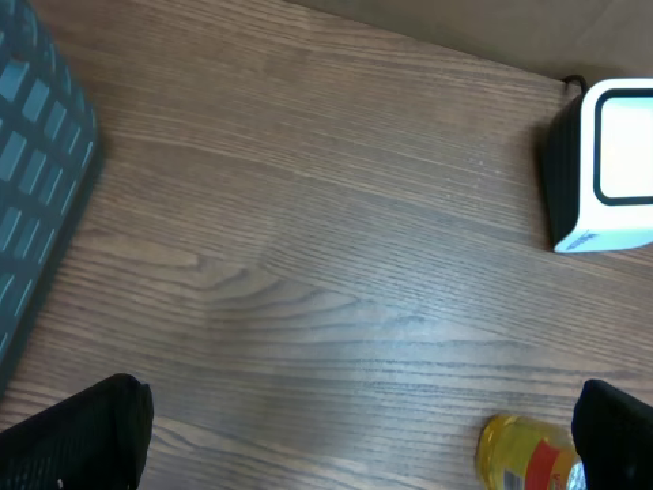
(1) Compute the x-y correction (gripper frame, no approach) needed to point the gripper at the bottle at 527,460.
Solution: Go 4.3 inches right and 6.6 inches down.
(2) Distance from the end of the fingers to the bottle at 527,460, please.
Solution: Distance is 9.1 inches.
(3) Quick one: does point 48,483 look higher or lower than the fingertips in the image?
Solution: Point 48,483 is lower in the image.
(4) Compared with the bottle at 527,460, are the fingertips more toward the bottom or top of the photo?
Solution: The fingertips are nearer the top of the photo than the bottle at 527,460.
